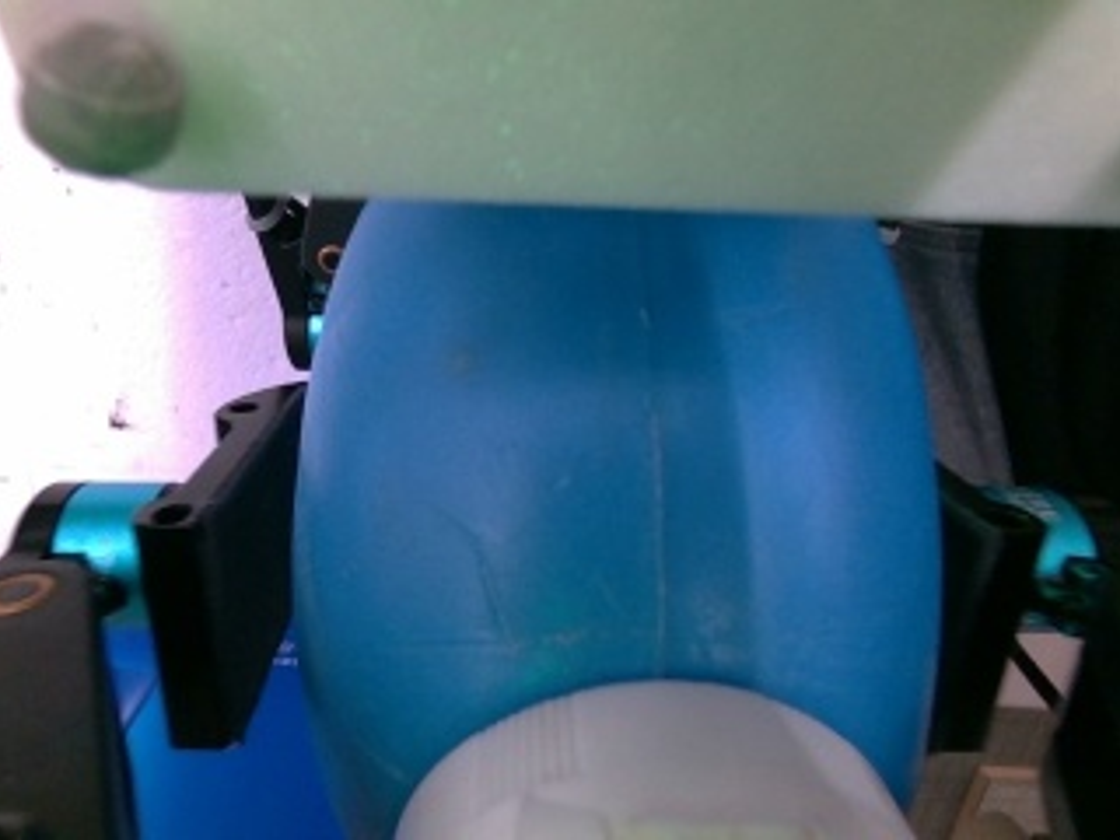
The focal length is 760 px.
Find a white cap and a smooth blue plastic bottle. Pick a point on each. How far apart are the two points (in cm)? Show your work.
White cap: at (656, 761), depth ≈ 5.0 cm
Smooth blue plastic bottle: at (621, 498), depth ≈ 5.8 cm
Gap in the image plane ≈ 1.6 cm
Depth gap = 5.8 − 5.0 = 0.8 cm
Distance = √(gap in the image plane² + depth gap²) = √(1.6² + 0.8²) = 1.8 cm
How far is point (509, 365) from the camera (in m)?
0.060
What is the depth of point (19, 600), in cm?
6.8
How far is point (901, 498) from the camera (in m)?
0.062
